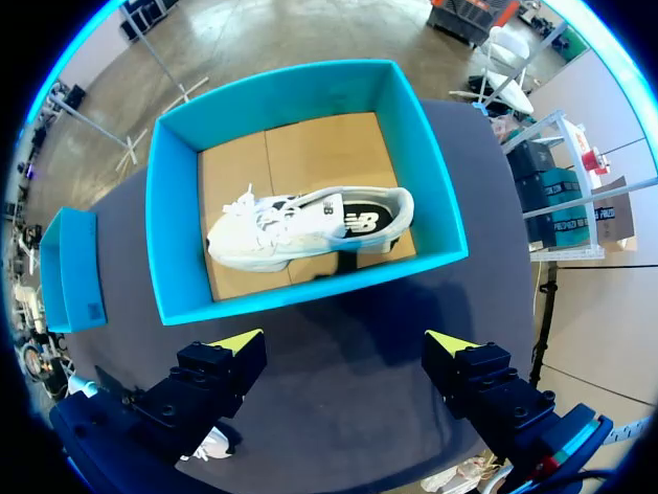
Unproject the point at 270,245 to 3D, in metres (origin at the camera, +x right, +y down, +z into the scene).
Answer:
(-0.071, -0.002, 0.261)

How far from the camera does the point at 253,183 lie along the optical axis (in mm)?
352

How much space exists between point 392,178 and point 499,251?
27.1cm

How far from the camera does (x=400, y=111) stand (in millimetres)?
271

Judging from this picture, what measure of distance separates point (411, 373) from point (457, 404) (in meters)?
0.339

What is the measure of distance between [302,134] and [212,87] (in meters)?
1.612

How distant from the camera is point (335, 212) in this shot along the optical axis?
0.241m

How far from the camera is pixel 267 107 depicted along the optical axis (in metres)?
0.297

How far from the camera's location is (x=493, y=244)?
35.5 cm

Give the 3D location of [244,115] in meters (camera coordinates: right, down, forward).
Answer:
(-0.144, -0.217, 0.300)

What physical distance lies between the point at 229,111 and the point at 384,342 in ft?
1.506

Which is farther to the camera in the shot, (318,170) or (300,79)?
(318,170)

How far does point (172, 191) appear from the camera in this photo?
267mm

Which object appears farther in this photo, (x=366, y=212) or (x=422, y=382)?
(x=422, y=382)

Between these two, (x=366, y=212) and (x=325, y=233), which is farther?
(x=366, y=212)

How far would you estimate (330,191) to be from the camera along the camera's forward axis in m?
0.252

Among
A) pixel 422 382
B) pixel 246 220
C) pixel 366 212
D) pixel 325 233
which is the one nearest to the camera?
pixel 325 233

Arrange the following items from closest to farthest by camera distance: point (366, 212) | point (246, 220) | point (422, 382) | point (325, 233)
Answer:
point (325, 233) < point (246, 220) < point (366, 212) < point (422, 382)

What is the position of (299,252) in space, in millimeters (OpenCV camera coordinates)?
(-36, 7, 267)

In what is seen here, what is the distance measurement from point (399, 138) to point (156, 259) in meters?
0.385

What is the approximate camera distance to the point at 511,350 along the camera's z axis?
33.9cm

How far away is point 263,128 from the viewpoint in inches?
13.81

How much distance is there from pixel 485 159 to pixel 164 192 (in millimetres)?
606
